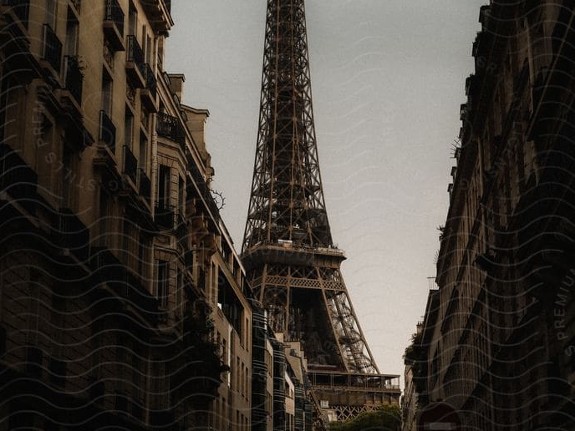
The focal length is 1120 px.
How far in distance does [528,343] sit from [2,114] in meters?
13.9

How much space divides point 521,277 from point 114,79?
528 inches

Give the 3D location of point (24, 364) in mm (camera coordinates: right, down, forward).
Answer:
(-5514, 3144, 23943)

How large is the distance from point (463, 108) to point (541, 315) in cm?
1813

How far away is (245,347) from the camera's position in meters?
62.6

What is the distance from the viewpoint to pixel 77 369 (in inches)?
1099

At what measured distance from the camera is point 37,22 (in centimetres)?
2472

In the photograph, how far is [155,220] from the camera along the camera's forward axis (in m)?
35.9

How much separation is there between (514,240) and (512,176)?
8.35ft

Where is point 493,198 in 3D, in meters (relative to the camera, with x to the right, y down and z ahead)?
(6.22, -0.52, 33.31)

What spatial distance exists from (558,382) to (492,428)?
12.6 meters

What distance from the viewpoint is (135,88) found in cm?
3512

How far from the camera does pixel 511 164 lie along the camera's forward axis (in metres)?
28.9

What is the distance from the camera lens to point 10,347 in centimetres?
2326

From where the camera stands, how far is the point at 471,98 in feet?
121

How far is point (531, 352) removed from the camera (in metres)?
27.6

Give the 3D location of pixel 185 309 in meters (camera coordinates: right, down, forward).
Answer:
(-3.69, 3.42, 40.91)

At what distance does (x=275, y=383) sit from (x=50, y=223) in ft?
162
